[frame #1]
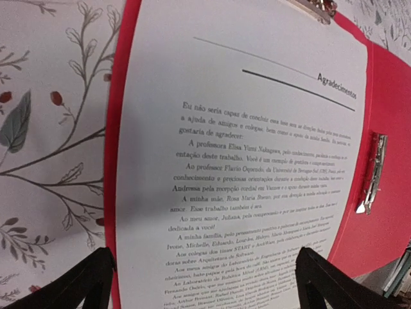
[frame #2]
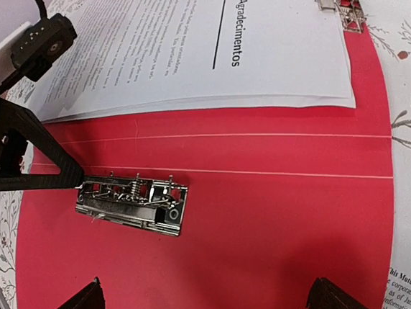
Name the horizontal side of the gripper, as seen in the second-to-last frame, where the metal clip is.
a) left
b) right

b

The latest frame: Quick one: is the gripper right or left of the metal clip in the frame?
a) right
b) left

a

